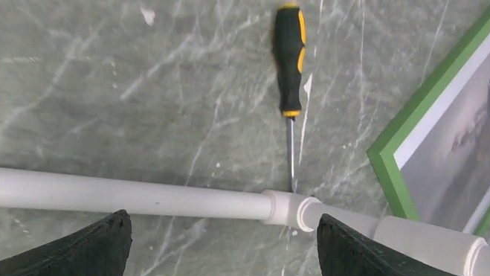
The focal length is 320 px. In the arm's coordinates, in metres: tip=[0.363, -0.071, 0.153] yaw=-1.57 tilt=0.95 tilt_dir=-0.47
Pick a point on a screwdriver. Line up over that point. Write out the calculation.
Screwdriver: at (288, 33)
Going straight down, the gripper lands at: (148, 192)
Error right in the picture ≈ 0.128 m
Error up in the picture ≈ 0.143 m
Picture right, in the arm's axes = (cos(yaw), sin(yaw)) = (cos(-1.57), sin(-1.57)) = (0.001, -1.000)
Picture up, in the arm's axes = (-sin(yaw), cos(yaw)) = (1.000, 0.001)
Move = error right × picture right + error up × picture up = 0.128 × (0.001, -1.000) + 0.143 × (1.000, 0.001) = (0.143, -0.128) m
Target = tip + move = (0.363, -0.071) + (0.143, -0.128) = (0.506, -0.199) m
Distance to move = √(0.143² + (-0.128)²) = 0.192 m
Lined up before moving (within 0.02 m)? 0.192 ≥ 0.02, so no
